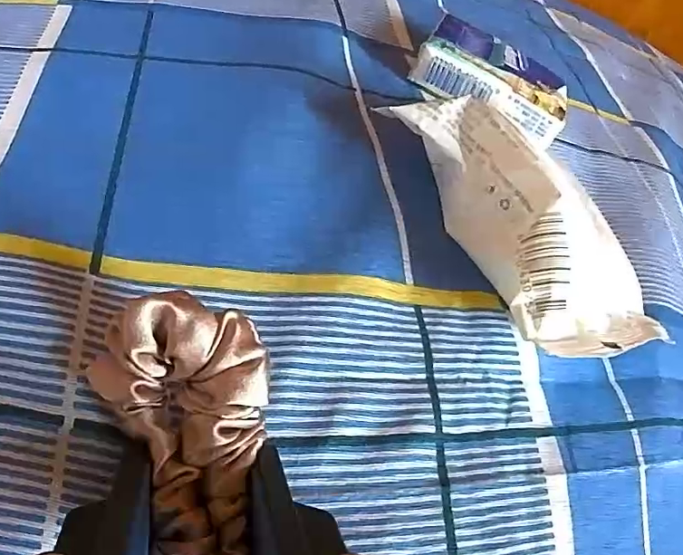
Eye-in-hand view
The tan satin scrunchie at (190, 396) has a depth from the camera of 10.6 centimetres.
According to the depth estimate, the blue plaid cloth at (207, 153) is 18.1 centimetres from the camera.
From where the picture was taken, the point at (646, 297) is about 22.0 centimetres away.
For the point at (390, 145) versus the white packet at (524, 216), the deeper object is the point at (390, 145).
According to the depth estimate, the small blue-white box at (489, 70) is 24.1 centimetres from the camera.
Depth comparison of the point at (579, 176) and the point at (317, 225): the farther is the point at (579, 176).
